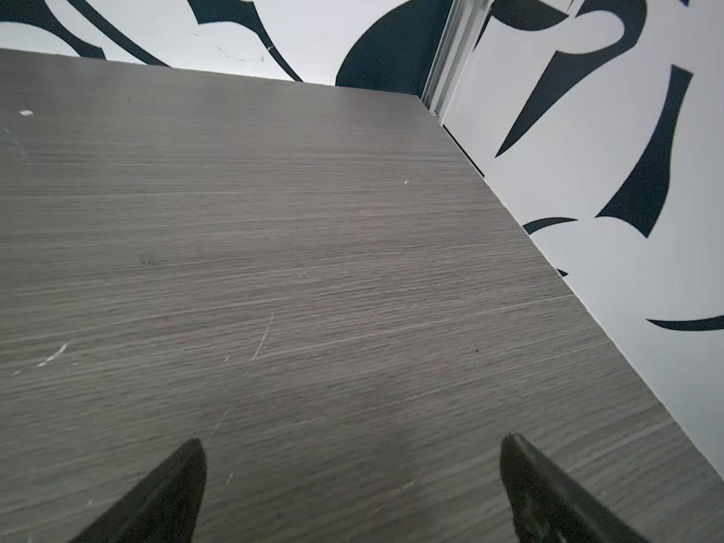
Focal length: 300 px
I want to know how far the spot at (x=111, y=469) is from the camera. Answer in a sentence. The spot at (x=111, y=469) appears at a camera distance of 0.117 meters.
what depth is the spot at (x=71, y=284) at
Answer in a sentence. From where the picture was taken, the spot at (x=71, y=284) is about 0.158 meters away.
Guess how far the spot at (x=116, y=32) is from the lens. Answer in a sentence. Seen from the camera, the spot at (x=116, y=32) lies at a depth of 0.313 meters.
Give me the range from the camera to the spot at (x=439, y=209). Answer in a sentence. From the viewpoint of this photo, the spot at (x=439, y=209) is 0.279 meters away.
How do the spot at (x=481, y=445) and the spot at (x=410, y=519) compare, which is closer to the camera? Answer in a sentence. Comparing the spot at (x=481, y=445) and the spot at (x=410, y=519), the smaller distance from the camera belongs to the spot at (x=410, y=519).
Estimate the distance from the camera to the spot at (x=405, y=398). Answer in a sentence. The camera's distance to the spot at (x=405, y=398) comes out to 0.161 meters.
